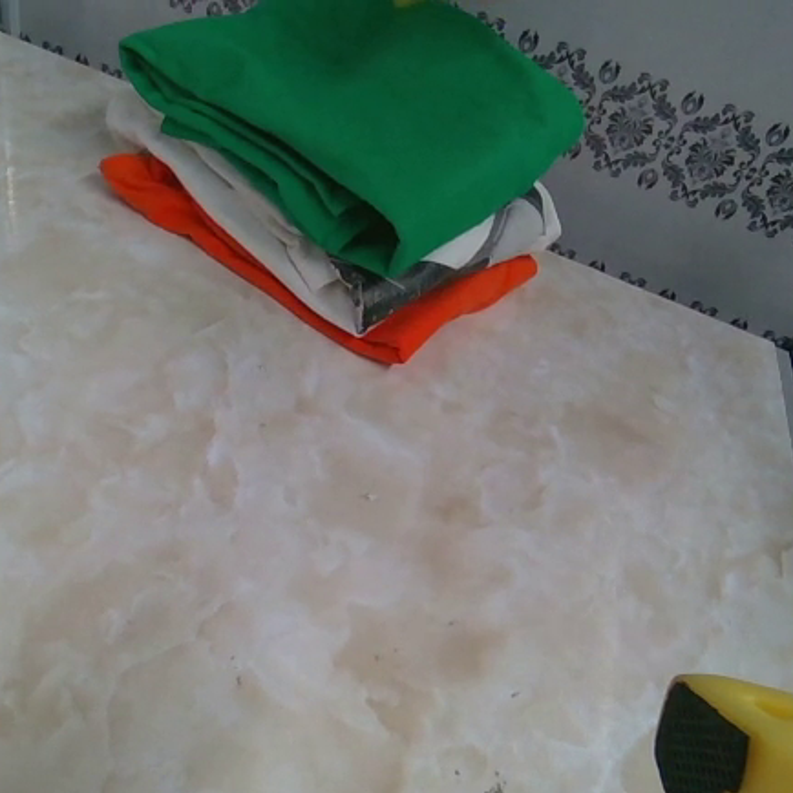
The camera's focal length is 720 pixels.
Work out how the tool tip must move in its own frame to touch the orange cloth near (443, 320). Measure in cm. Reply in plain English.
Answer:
The hand-frame displacement from the fingertips to the orange cloth near (443, 320) is 6.7 centimeters to the right, 3.8 centimeters down and 30.7 centimeters forward.
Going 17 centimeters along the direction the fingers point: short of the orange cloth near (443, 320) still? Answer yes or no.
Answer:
yes
